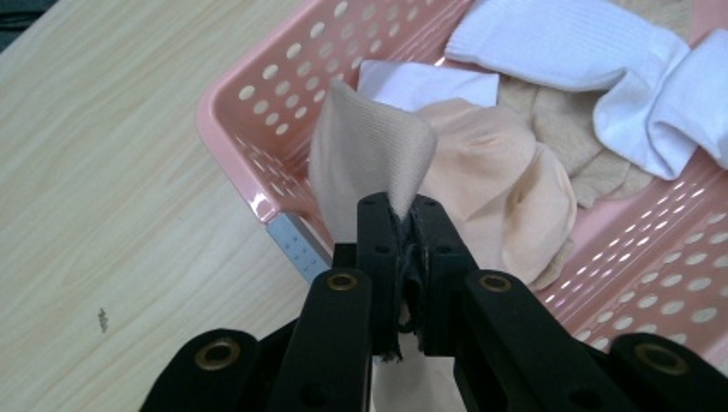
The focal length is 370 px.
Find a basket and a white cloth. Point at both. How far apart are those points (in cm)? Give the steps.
Basket: pixel (643, 280), depth ≈ 19.1 cm
White cloth: pixel (407, 84), depth ≈ 22.2 cm
Offset in the image plane ≈ 16.2 cm
Depth offset = 22.2 - 19.1 = 3.1 cm
Total distance = sqrt(offset in the image plane^2 + depth offset^2) = sqrt(16.2^2 + 3.1^2) = 16.5 cm
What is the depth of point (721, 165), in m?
0.196
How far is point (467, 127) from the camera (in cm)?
18.4
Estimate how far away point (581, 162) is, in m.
0.199
